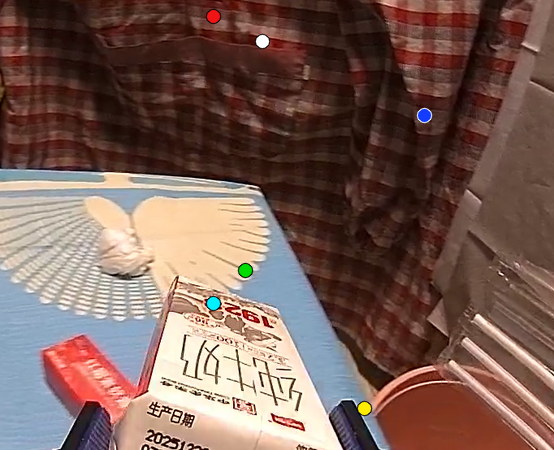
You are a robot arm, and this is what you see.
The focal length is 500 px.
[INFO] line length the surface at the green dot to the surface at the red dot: 0.40 m
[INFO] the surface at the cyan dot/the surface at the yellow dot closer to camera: the surface at the cyan dot
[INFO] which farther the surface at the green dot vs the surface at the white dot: the surface at the white dot
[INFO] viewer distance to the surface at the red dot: 0.64 m
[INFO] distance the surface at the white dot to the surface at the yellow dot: 0.49 m
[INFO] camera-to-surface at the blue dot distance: 0.54 m
